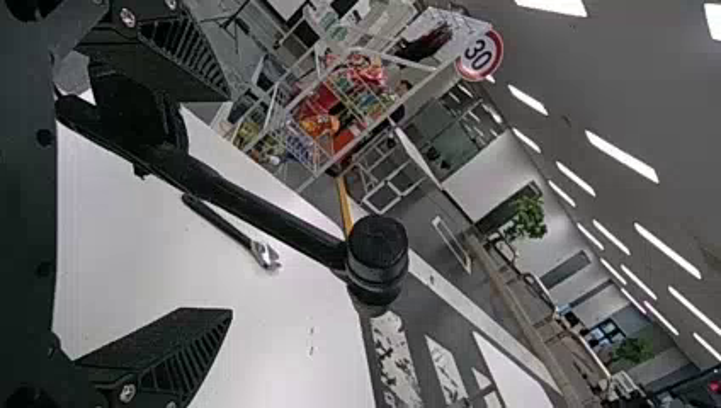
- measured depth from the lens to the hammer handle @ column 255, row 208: 0.18 m.
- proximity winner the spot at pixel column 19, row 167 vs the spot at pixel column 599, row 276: The spot at pixel column 19, row 167.
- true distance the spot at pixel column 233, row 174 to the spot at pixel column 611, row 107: 4.73 m.
